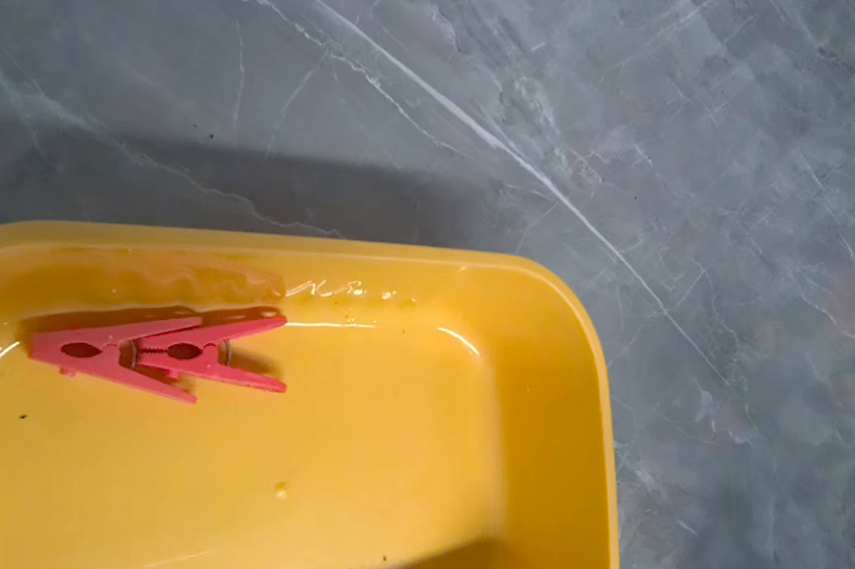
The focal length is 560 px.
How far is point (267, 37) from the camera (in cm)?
24.5
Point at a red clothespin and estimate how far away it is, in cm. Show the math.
Position in the image: (177, 348)
Endpoints: (157, 320), (157, 394)
Size in pixels = 394 − 320 = 74 px
Real size ≈ 2.5 cm
Distance from the camera = focal length × real size / size in pixels = 560 × 2.5 / 74 = 18.9 cm
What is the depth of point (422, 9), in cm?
28.4
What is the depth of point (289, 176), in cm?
24.5
